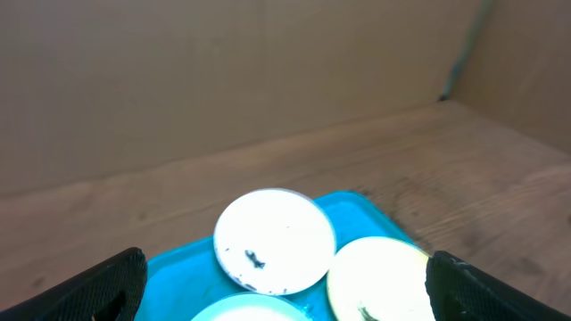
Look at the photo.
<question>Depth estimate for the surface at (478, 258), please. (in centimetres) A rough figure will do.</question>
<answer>The surface at (478, 258) sits about 48 centimetres away.</answer>
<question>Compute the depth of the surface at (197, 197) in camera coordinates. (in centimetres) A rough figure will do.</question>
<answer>Approximately 55 centimetres.</answer>
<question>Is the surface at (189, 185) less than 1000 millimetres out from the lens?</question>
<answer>yes</answer>
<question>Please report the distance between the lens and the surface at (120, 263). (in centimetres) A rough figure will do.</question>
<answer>Its depth is about 8 centimetres.</answer>
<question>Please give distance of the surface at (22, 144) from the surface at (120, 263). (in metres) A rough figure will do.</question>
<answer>0.57 metres or so.</answer>
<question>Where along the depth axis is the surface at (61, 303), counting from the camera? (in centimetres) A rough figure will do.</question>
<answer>Approximately 6 centimetres.</answer>
